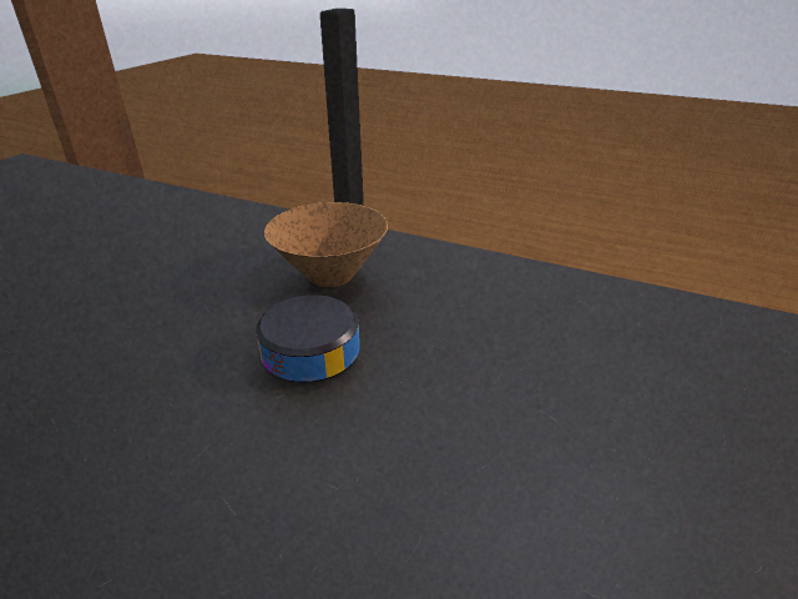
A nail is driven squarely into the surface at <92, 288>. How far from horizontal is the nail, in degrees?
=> About 90°.
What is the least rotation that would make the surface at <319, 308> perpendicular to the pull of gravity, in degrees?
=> About 0°.
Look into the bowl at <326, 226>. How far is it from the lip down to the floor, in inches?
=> About 2 inches.
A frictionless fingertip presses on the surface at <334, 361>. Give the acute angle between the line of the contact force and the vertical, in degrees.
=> About 90°.
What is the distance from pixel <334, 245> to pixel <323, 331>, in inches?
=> About 7 inches.
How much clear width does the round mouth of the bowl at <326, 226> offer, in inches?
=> About 5 inches.
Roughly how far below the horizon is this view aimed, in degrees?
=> About 33°.
